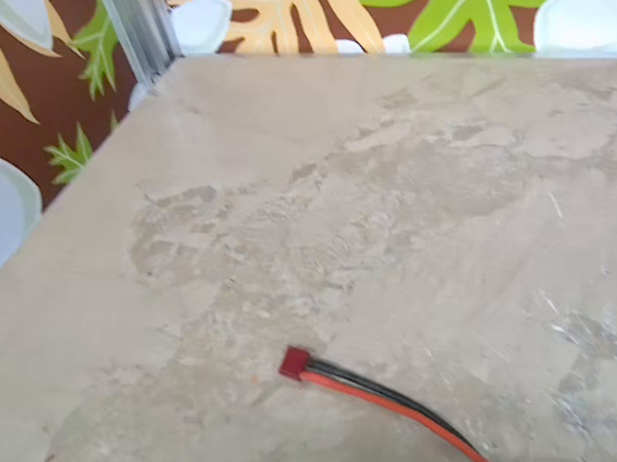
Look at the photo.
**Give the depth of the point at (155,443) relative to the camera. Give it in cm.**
26.3

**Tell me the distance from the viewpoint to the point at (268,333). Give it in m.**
0.291

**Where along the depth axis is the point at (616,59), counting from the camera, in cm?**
39.5

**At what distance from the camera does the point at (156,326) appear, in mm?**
312

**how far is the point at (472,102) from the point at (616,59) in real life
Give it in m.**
0.119

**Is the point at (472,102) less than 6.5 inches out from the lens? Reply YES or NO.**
NO

